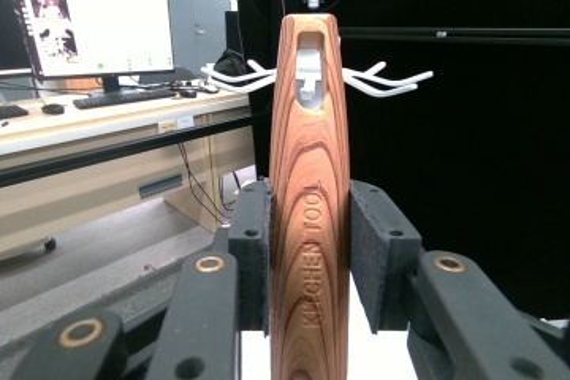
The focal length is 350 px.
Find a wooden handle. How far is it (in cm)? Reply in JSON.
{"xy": [309, 238], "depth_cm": 9.6}
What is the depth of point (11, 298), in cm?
147.8
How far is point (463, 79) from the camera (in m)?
0.979
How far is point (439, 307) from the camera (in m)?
0.060
